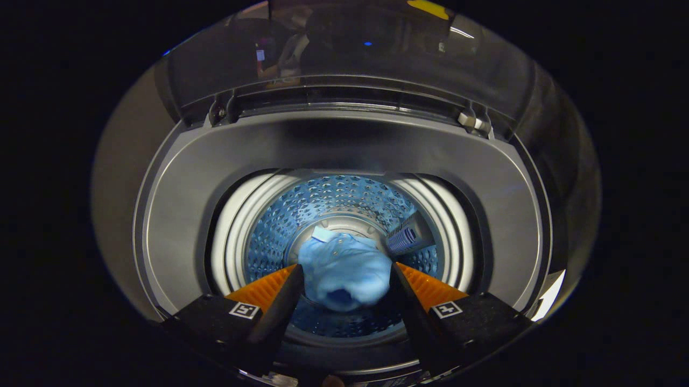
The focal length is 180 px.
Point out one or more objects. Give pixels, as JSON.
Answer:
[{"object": "small lint filter box", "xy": [409, 236]}, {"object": "wide grey top panel", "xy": [177, 215]}, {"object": "crumpled light blue garment", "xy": [345, 271]}, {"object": "tinted see-through lid", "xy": [345, 54]}]

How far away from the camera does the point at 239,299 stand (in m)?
0.079
